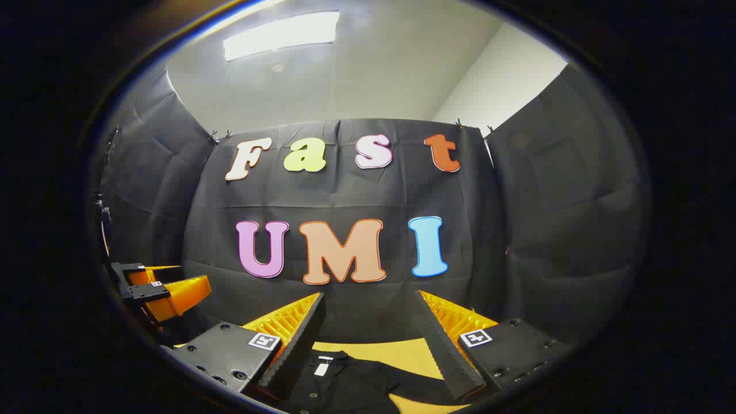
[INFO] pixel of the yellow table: x=402, y=351
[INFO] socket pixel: Not visible.
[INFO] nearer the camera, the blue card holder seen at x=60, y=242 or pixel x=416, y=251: Not in frame.
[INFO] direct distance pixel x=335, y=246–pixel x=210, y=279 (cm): 68
